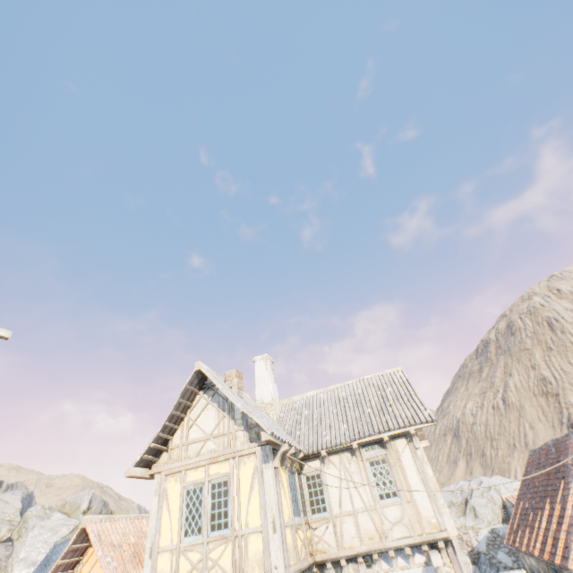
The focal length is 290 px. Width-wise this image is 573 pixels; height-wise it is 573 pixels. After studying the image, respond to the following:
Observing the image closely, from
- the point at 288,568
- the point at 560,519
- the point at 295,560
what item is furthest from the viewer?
the point at 560,519

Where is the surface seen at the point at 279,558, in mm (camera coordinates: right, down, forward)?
(-171, 6910, 7285)

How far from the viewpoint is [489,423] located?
57.4m

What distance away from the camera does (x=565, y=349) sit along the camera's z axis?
55188 millimetres

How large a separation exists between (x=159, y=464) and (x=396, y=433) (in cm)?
834

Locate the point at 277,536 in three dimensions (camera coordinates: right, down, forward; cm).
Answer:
(-25, 660, 756)

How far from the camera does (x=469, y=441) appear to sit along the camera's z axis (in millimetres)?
58688

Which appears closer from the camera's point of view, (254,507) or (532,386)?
(254,507)

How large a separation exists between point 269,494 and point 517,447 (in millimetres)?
59001

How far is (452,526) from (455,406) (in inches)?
3231

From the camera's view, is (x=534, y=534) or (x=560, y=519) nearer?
(x=560, y=519)

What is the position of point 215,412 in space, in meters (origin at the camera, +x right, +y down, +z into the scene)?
(-2.52, 4.46, 10.15)

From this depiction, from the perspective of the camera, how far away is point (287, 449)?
9.49m

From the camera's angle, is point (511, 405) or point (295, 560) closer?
point (295, 560)

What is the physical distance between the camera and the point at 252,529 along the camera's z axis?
307 inches

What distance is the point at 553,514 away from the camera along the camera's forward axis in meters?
9.56

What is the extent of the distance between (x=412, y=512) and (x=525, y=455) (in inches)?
2083

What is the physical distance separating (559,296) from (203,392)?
298 ft

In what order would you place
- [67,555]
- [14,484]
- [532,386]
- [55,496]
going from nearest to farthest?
[67,555] → [14,484] → [532,386] → [55,496]

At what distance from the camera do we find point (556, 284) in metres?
75.4

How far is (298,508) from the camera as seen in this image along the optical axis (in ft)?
31.3

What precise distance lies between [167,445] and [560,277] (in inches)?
4037

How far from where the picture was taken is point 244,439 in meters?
9.22
